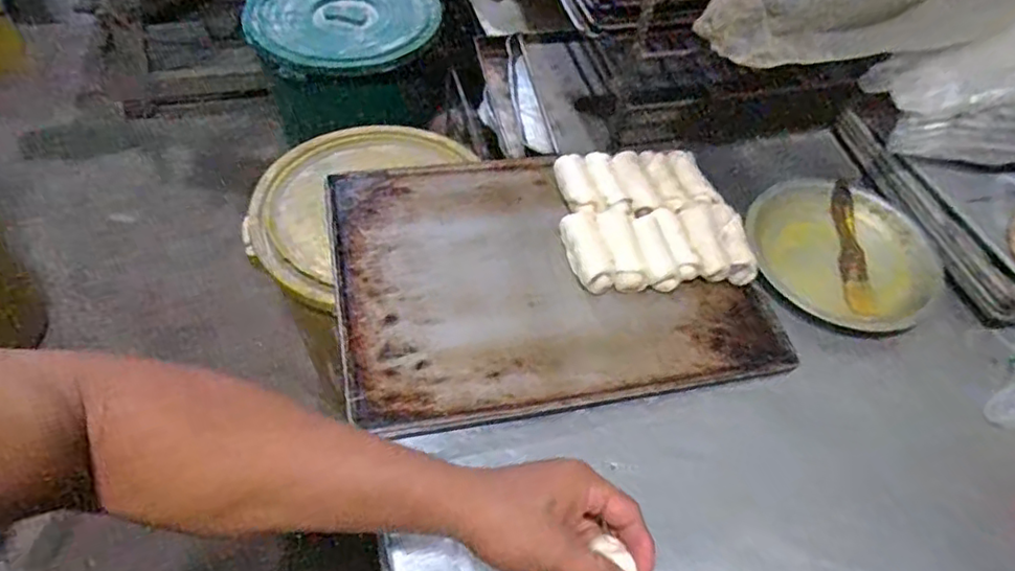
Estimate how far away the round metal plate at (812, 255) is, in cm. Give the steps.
Edge pixels: (755, 257), (938, 257)
Actual size ≈ 21.3 cm
Apparent size = 938 − 755 = 183 px
Focal length ≈ 660 px
Depth = focal length × actual size ÷ apparent size = 660 × 21.3 ÷ 183 = 76.8 cm
